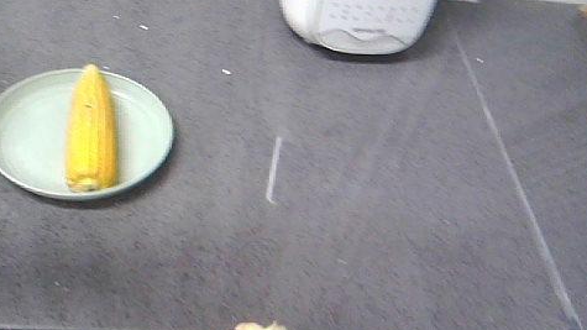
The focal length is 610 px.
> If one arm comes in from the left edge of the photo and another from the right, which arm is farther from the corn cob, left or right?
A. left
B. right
B.
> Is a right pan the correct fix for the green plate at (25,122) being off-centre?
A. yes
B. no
B.
